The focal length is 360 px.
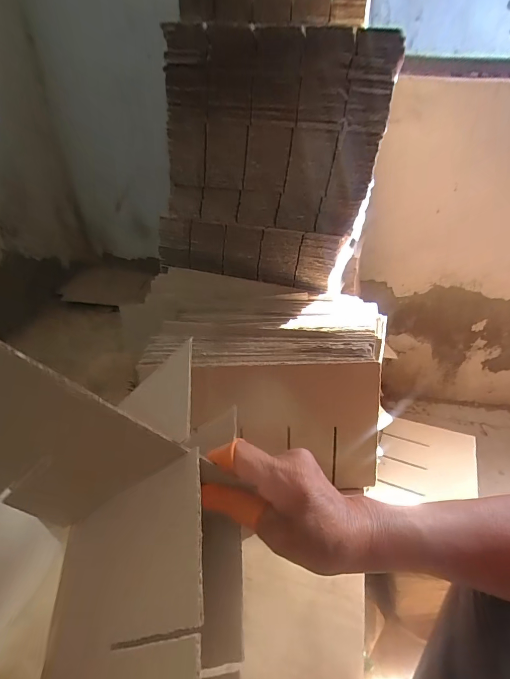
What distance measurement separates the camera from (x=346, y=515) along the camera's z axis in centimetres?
23.7

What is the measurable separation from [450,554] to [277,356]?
255 mm

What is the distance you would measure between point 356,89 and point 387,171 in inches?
15.06

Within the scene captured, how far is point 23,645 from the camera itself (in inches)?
13.08

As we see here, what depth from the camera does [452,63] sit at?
709 mm

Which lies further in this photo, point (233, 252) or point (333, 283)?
point (333, 283)

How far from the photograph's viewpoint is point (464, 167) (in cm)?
75.2

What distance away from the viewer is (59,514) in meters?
0.30

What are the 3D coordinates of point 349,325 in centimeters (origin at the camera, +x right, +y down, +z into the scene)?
(12.3, -1.7, 46.6)

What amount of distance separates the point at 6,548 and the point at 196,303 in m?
0.35

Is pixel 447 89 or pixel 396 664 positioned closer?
pixel 396 664

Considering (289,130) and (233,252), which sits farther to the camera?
(233,252)

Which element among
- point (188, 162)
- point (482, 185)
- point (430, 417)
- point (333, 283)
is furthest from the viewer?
point (430, 417)

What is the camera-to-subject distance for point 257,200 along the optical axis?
0.51 metres

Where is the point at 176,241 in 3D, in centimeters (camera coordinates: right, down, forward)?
(-12.0, -14.8, 56.4)

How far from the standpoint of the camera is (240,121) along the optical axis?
457mm

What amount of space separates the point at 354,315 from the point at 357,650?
362 mm

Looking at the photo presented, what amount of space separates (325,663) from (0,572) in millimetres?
331

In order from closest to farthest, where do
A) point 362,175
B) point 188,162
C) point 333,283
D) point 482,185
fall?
point 362,175
point 188,162
point 333,283
point 482,185

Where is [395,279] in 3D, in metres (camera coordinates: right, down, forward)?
(0.349, -0.148, 0.891)

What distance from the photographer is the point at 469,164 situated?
2.457 ft

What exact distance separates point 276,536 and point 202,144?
18.36 inches

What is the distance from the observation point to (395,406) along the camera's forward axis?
42.06 inches
